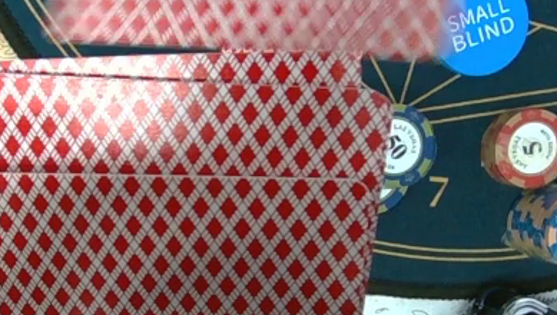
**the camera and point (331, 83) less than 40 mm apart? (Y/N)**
N

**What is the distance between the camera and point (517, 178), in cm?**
34.3 cm

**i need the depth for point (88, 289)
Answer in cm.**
9.2 cm

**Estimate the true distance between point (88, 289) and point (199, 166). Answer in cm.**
2.6 cm

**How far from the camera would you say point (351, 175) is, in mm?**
94 mm

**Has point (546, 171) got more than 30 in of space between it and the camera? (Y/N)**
N

